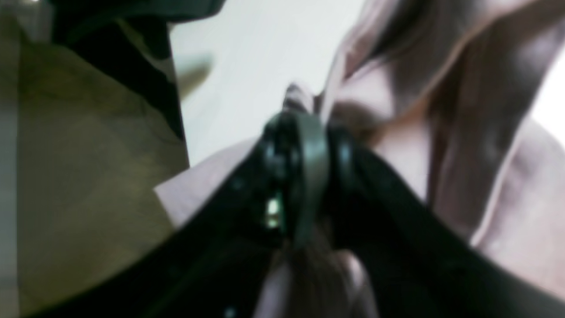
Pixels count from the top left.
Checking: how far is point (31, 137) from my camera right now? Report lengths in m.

1.42

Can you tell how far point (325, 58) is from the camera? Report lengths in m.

0.21

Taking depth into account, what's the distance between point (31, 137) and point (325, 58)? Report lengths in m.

1.60

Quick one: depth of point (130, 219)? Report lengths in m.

1.22

